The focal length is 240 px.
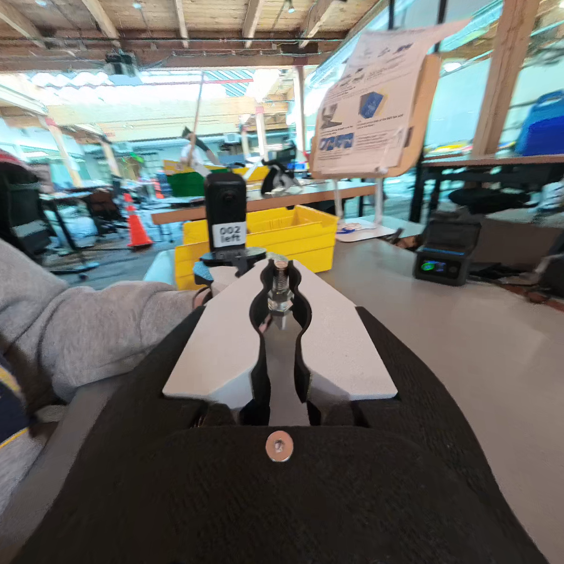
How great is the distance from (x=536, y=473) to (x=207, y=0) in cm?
626.2

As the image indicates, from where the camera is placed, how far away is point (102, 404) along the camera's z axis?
0.794 ft

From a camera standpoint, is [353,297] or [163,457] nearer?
[163,457]

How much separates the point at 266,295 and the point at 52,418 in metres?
0.301

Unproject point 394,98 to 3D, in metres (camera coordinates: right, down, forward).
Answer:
(0.255, -0.414, 0.533)

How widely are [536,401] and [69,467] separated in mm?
391

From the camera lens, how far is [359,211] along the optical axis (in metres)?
3.142

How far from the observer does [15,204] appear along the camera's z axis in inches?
72.33

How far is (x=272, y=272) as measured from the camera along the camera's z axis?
0.132 meters

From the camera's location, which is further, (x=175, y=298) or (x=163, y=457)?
(x=175, y=298)

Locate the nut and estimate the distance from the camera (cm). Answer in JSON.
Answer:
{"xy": [279, 300], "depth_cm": 14.7}

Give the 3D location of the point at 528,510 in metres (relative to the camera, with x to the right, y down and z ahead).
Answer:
(0.149, 0.139, 0.143)

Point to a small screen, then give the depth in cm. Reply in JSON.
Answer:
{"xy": [442, 262], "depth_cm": 37.5}

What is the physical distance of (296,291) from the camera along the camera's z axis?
10.5 cm

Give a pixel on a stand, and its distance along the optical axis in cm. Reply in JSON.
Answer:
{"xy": [366, 116], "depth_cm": 59.4}

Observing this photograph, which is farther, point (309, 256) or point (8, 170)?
point (8, 170)

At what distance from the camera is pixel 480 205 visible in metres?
2.012

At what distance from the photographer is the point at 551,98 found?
55.77 inches

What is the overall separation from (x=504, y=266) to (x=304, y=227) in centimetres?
36.7

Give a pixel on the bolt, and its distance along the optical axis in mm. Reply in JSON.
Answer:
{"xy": [279, 279], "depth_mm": 138}

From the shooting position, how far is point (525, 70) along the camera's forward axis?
3012mm
